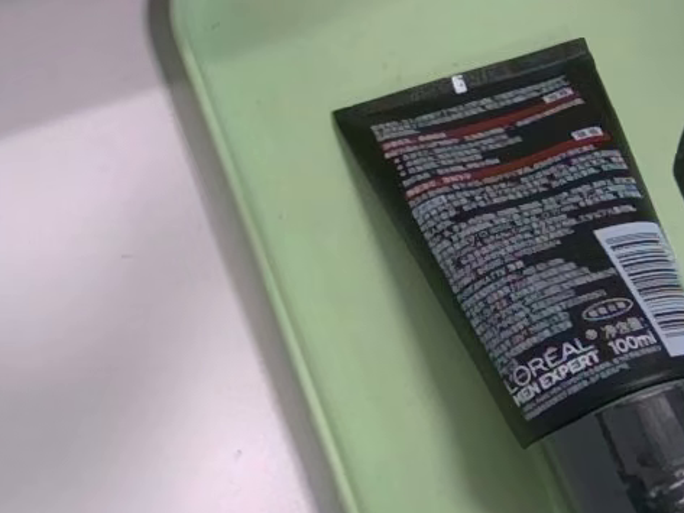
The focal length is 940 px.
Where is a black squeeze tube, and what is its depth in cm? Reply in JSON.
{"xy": [488, 148], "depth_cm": 25.4}
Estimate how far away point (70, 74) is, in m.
0.277
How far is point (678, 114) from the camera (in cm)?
27.0
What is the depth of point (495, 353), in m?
0.222
